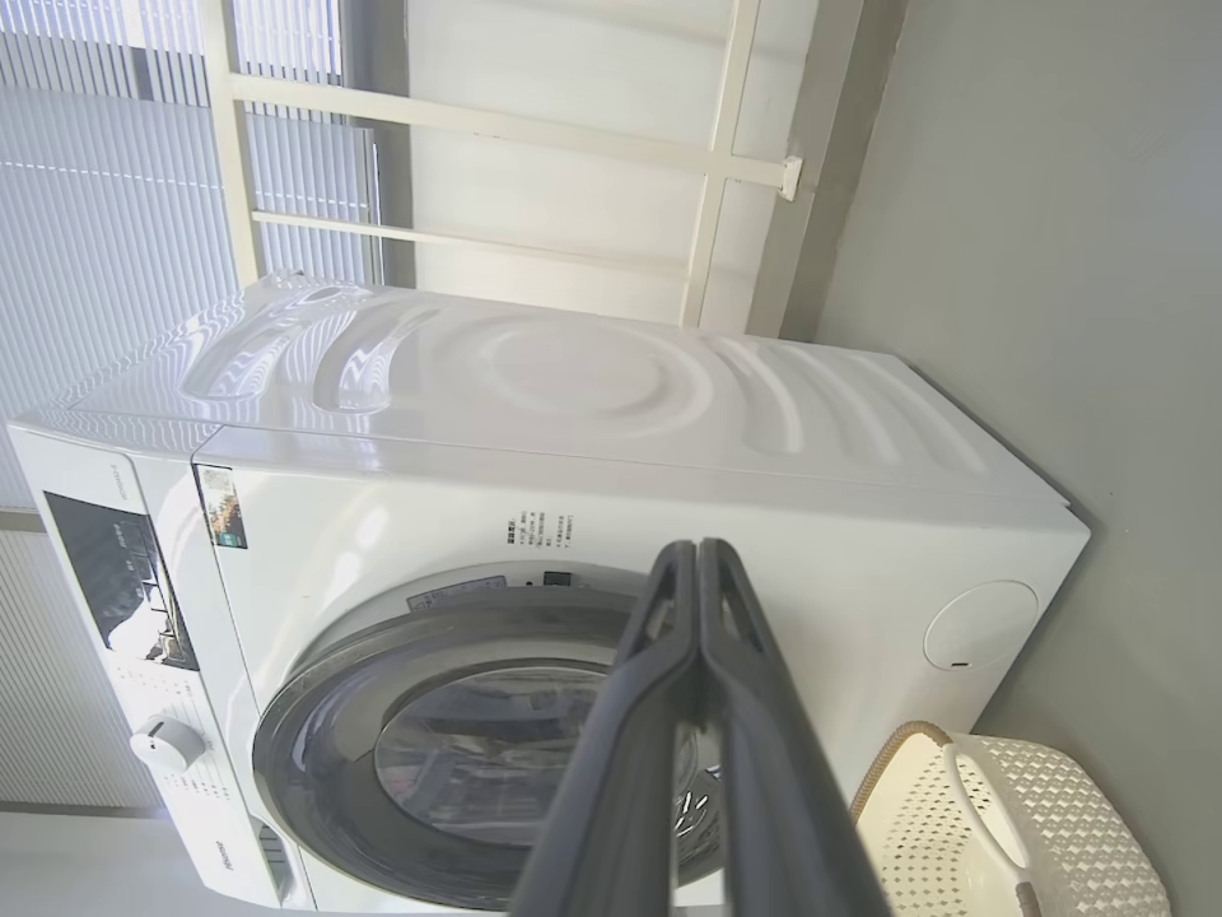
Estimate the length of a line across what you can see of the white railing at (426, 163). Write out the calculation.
Real size: about 89.9 cm
Endpoints: (219, 163), (801, 163)
Size in the image = 801 - 219 = 582 px
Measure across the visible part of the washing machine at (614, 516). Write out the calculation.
Real size: about 81.3 cm
Endpoints: (112, 686), (950, 403)
Size in the image = sqrt((950 - 112)^2 + (686 - 403)^2) = 884 px
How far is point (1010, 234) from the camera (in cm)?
65.1
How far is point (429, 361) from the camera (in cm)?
55.0
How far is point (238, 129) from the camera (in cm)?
86.9
